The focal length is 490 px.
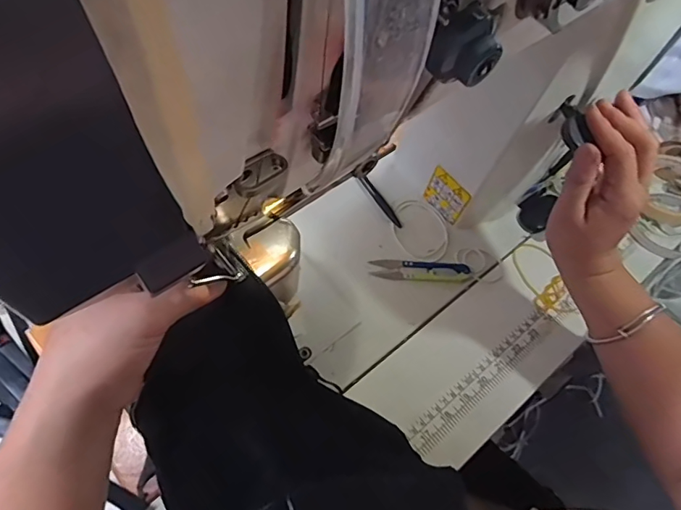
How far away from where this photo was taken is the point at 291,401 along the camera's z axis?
0.970ft

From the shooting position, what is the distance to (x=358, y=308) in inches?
19.31

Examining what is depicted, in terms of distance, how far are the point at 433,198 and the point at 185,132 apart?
1.439 ft

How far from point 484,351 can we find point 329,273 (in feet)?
0.55

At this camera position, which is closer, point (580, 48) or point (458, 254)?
point (580, 48)

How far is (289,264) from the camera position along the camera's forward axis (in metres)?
0.32

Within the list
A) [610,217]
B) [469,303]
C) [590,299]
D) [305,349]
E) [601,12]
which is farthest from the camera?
[469,303]

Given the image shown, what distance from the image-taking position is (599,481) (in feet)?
3.62

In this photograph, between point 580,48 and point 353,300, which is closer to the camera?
point 580,48

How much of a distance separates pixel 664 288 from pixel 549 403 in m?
0.66

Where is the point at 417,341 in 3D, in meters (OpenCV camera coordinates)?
(0.075, 0.084, 0.481)

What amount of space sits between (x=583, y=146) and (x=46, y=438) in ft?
1.24

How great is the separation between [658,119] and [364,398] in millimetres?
525

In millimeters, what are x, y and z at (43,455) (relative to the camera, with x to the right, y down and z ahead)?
(-138, 93, 230)

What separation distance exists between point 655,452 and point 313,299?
313mm

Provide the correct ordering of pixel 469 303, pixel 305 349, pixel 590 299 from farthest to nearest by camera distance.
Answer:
1. pixel 469 303
2. pixel 305 349
3. pixel 590 299

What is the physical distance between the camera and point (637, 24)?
1.999ft

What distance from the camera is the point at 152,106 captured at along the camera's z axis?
116 millimetres

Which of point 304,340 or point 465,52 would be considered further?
point 304,340

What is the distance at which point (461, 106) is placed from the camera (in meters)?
0.45

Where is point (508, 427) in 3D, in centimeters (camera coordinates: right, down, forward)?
(38.5, 39.5, 112.9)

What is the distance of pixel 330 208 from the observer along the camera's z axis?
0.53 metres

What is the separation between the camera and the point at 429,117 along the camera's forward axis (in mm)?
495
